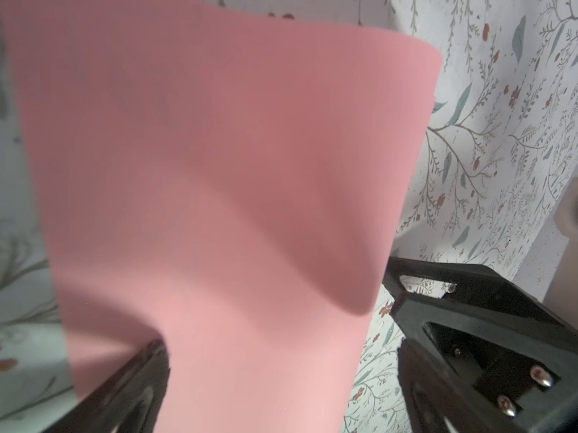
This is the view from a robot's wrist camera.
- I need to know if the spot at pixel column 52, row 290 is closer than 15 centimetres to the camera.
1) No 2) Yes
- 2
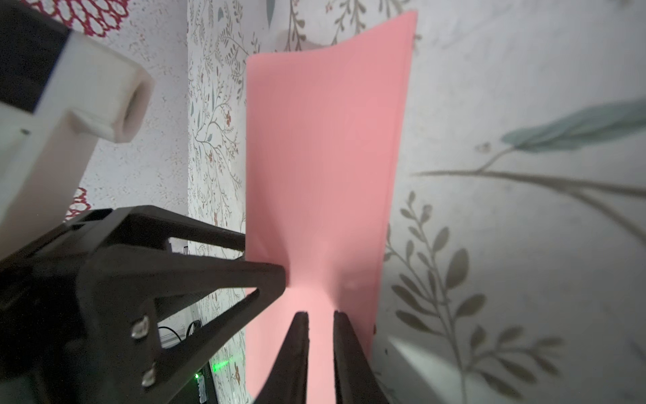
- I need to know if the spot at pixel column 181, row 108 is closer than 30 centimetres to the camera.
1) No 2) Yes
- 1
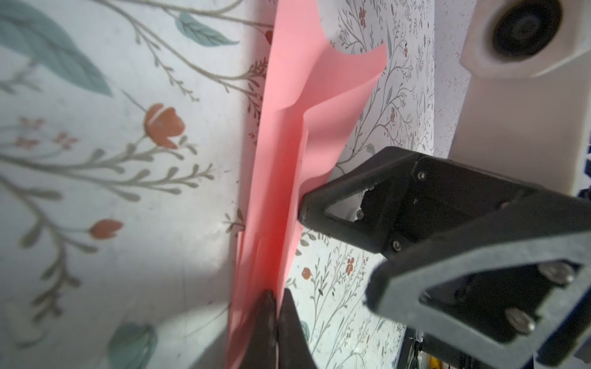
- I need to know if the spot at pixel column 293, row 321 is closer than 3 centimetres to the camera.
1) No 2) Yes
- 1
